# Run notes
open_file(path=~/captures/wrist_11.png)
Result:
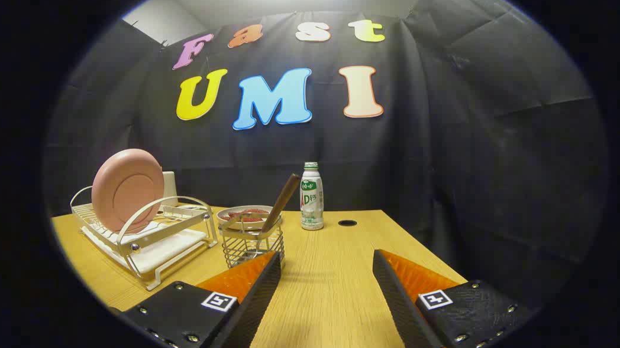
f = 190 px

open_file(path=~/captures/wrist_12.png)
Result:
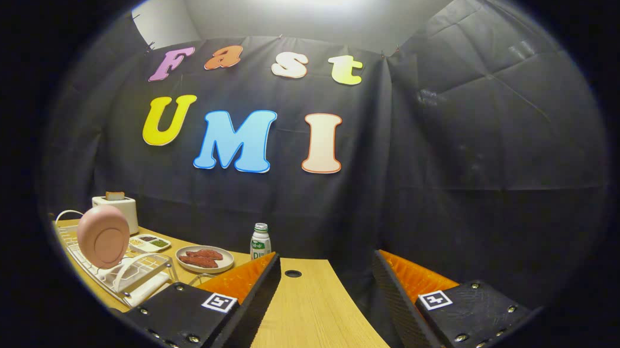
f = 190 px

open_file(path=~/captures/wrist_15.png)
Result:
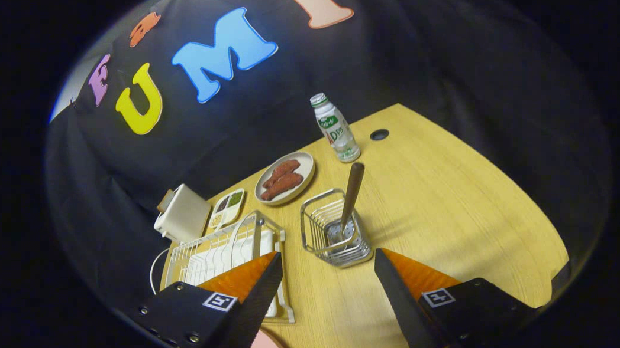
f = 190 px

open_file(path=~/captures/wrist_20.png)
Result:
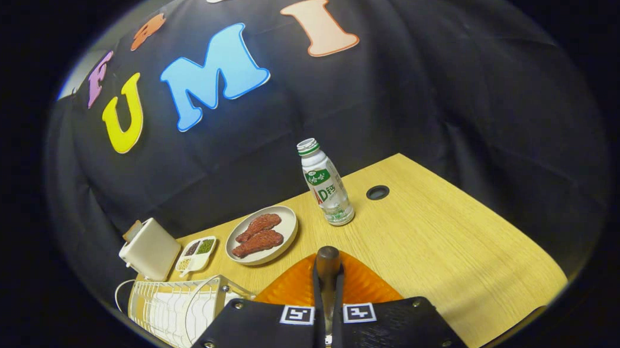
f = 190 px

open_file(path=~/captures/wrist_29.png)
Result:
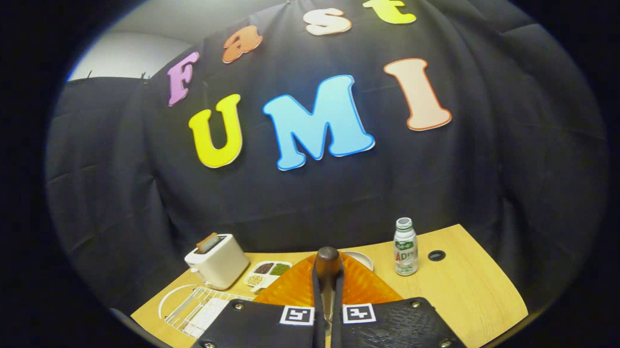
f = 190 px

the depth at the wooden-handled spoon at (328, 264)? 10.2 cm.
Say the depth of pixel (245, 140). 72.6 cm.
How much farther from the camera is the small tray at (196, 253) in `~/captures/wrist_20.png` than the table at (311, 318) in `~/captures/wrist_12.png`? 17.6 cm.
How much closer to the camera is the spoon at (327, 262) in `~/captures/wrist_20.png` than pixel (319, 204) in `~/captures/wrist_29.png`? 58.2 cm.
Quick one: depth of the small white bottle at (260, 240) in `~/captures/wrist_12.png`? 49.6 cm.
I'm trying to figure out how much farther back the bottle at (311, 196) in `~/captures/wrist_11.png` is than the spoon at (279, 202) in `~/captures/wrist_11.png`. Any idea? 23.3 cm.
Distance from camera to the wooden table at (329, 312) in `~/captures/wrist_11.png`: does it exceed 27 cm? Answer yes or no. No.
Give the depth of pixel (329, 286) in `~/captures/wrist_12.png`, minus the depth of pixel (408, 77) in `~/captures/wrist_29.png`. -9.0 cm.
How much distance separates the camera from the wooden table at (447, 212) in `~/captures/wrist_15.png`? 22.9 cm.
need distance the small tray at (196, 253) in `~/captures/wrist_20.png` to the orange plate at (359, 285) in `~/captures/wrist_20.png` 55.7 cm.
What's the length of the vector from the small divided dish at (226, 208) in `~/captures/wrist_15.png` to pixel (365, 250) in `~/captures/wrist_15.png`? 52.4 cm.
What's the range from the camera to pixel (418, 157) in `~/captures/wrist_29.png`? 57.2 cm.
